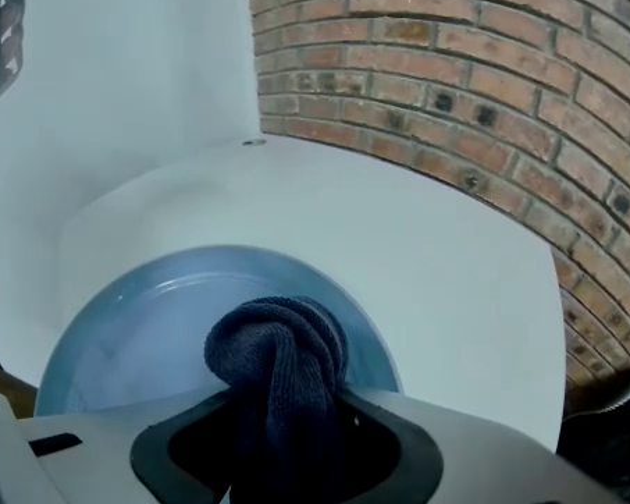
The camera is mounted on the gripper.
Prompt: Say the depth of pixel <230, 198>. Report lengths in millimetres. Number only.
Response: 296

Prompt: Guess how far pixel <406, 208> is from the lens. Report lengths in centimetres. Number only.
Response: 30.2

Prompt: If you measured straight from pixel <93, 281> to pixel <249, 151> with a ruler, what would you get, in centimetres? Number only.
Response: 42.8

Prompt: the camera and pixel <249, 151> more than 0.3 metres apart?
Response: Yes.

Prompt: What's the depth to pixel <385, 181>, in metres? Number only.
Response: 0.366

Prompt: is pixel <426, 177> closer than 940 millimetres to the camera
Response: Yes.

